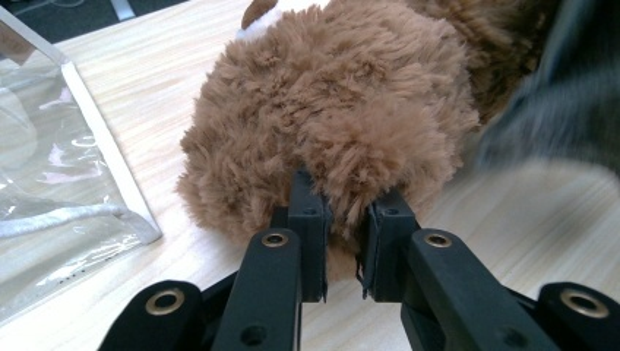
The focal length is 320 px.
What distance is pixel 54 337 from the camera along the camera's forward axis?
0.161 m

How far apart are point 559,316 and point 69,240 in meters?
0.230

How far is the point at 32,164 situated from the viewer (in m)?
0.219

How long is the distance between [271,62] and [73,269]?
170 millimetres

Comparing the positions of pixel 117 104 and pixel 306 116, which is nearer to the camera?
pixel 306 116

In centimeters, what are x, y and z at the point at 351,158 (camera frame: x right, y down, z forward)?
(1.1, -0.5, 8.7)

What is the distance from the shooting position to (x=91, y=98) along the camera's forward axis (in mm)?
251

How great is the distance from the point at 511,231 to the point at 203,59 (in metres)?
0.276

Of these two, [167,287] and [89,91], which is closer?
[167,287]

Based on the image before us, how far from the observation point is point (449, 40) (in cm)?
9.8

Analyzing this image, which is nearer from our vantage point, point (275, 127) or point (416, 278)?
point (416, 278)

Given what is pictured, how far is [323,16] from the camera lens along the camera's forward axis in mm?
99

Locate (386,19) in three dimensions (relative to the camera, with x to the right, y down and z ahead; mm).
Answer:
(23, -47, 96)

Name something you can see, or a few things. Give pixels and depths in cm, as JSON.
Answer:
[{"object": "brown plush bear", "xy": [329, 116], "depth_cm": 9.3}]

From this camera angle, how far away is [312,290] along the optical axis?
8.1cm

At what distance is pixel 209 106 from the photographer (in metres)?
0.118

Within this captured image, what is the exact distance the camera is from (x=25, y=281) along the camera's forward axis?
0.175 metres

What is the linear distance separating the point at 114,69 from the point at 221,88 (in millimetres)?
224
